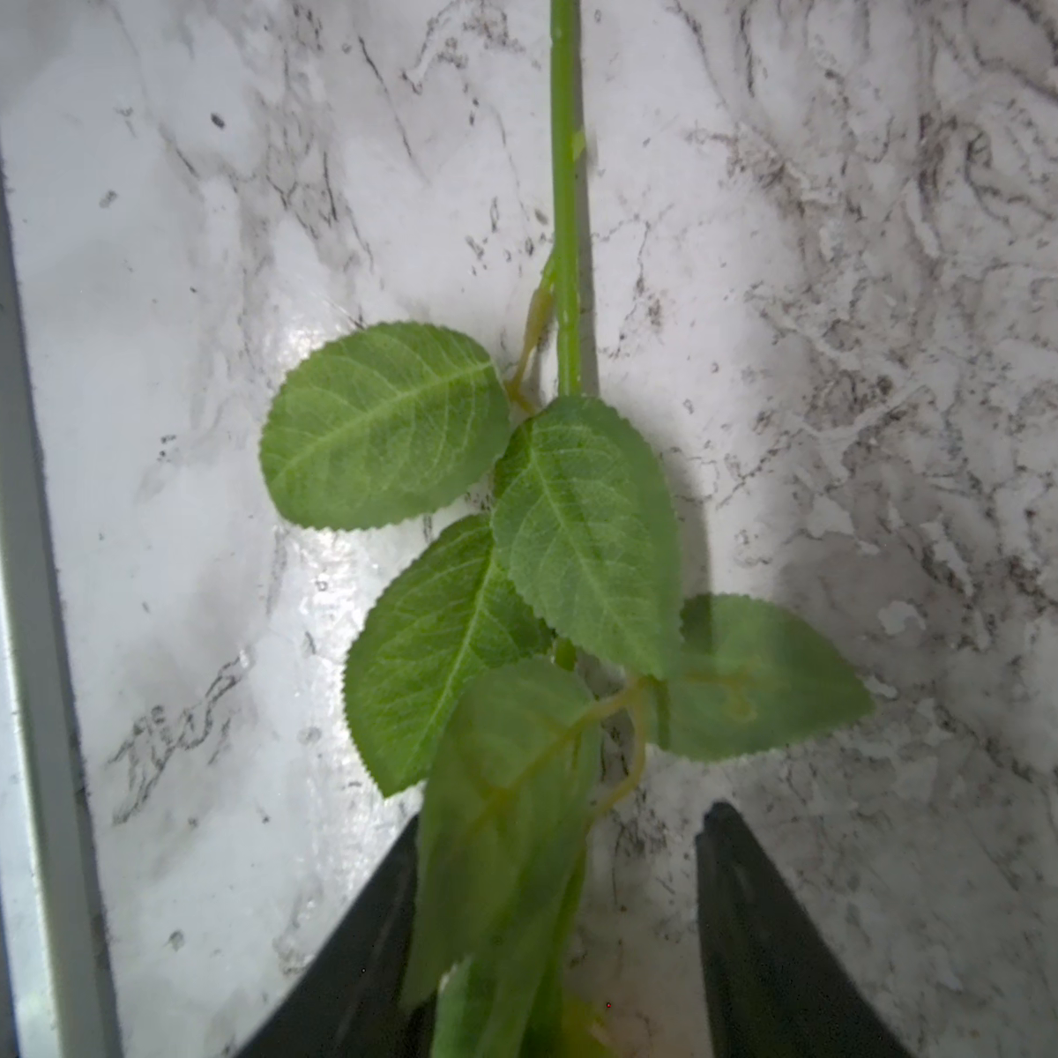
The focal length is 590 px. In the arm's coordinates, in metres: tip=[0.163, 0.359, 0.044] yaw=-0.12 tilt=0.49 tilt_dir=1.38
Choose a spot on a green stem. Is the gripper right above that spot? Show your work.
Green stem: pixel (565, 368)
Where the gripper would land: (568, 769)
Error right in the image ≈ -0.002 m
Error up in the image ≈ 0.079 m
Image right, in the arm's axes = (cos(yaw), sin(yaw)) = (cos(-0.12), sin(-0.12)) = (0.993, -0.120)
Image up, in the arm's axes = (-sin(yaw), cos(yaw)) = (0.120, 0.993)
Move = error right × image right + error up × image up = -0.002 × (0.993, -0.120) + 0.079 × (0.120, 0.993) = (0.007, 0.079) m
Target = tip + move = (0.163, 0.359) + (0.007, 0.079) = (0.170, 0.438) m
Distance to move = √(0.007² + 0.079²) = 0.079 m
Lined up (within 0.02 m)? 0.079 ≥ 0.02, so no
